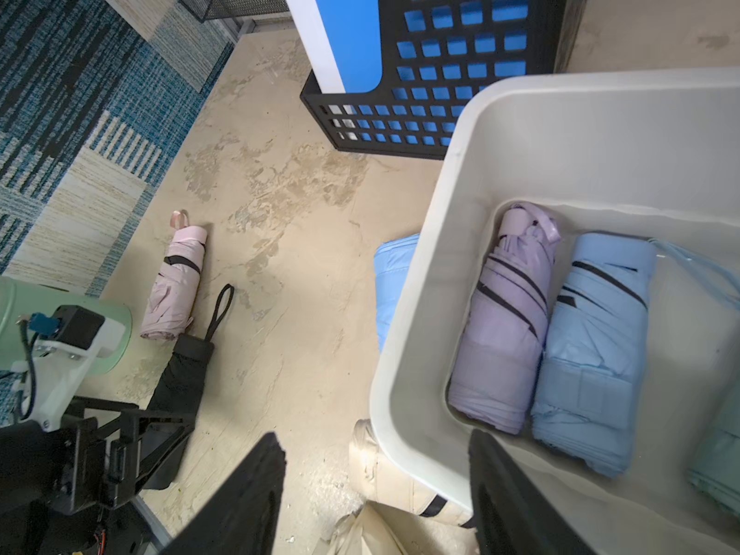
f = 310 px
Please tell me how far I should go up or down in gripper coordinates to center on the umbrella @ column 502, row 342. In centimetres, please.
Down 5.4 centimetres.
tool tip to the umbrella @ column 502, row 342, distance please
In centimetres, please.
16.1 centimetres.
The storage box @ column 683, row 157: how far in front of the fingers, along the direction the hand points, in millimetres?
137 millimetres.
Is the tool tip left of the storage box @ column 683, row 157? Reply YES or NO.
YES.
